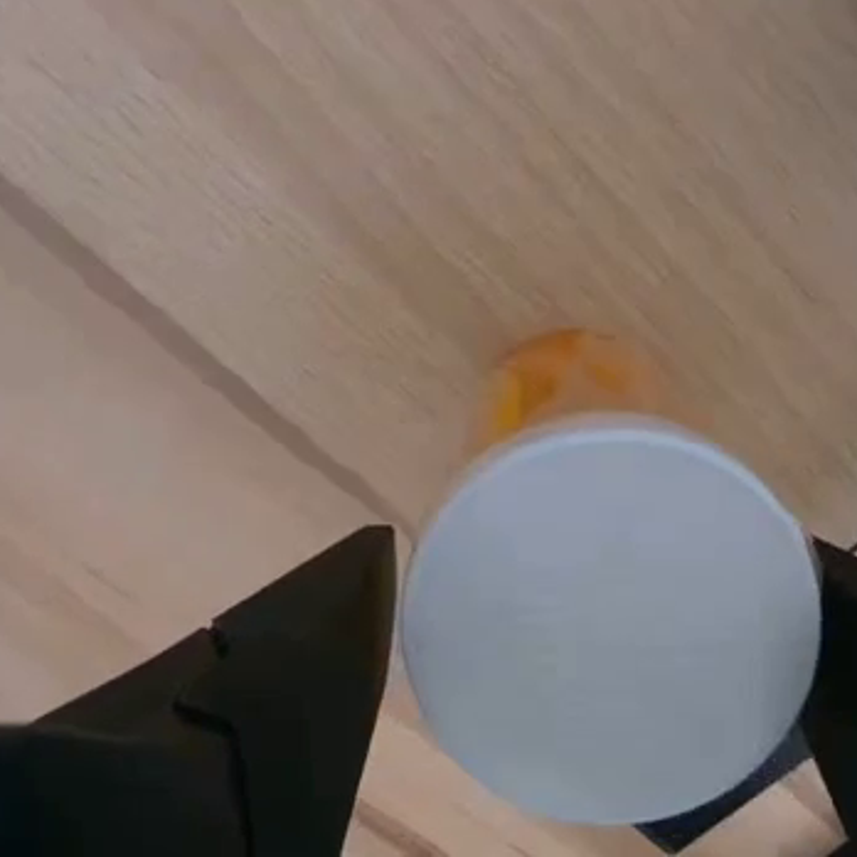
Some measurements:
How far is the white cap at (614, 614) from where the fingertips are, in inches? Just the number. 1.2
